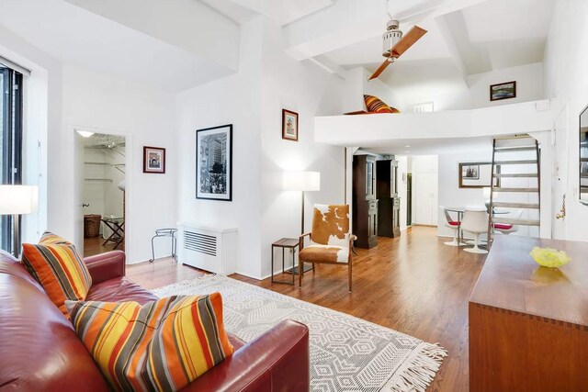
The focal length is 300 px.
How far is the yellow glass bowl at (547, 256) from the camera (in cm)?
149.8
